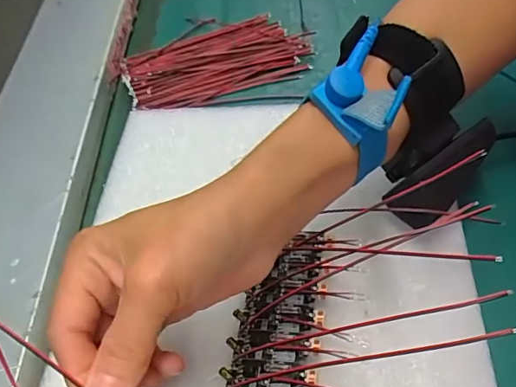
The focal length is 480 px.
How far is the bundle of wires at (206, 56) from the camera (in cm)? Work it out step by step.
Opposite edges: (129, 92), (310, 33)
Actual span: about 15.7 cm
Span in the image = sqrt((310 - 129)^2 + (92 - 33)^2) = 190 px
Distance from the camera = focal length * actual span / span in the image = 480 * 15.7 / 190 = 39.7 cm
